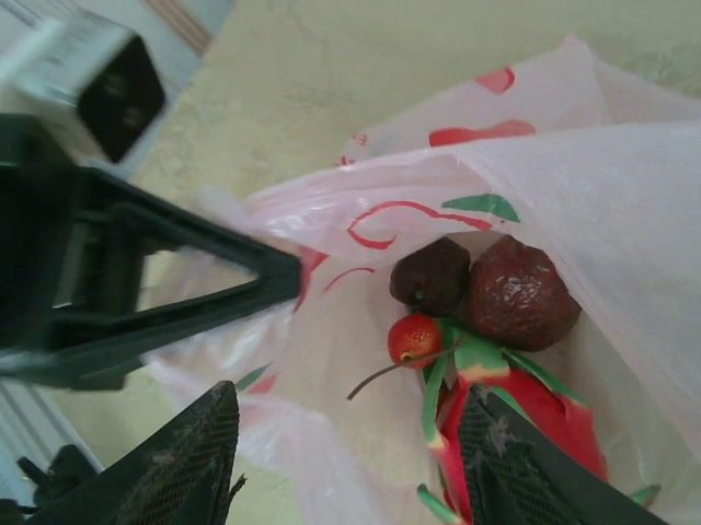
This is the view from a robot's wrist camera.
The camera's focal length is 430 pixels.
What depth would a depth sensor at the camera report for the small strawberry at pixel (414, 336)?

That's 11.4in.

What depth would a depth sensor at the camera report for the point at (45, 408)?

That's 19.7in.

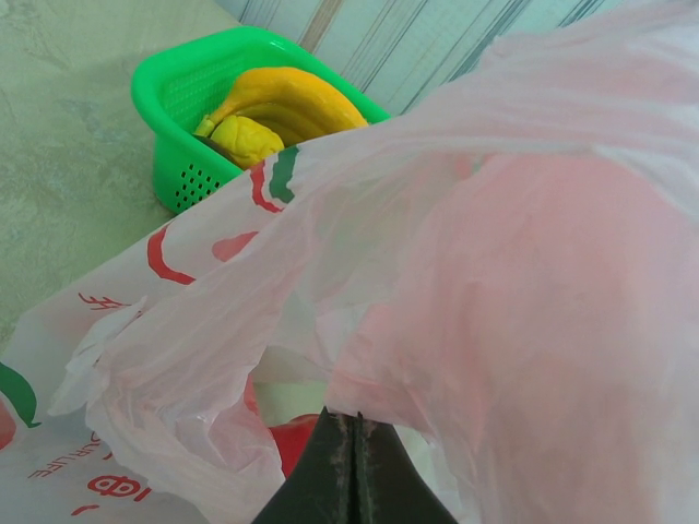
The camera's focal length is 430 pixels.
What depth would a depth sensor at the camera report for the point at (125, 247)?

That's 12.4in.

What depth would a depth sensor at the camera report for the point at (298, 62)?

That's 18.4in.

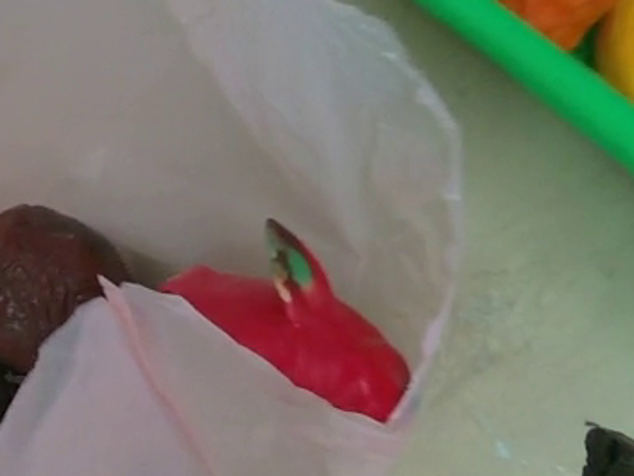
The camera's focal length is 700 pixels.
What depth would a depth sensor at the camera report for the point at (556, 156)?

That's 13.1in.

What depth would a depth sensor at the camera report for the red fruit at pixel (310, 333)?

That's 9.4in.

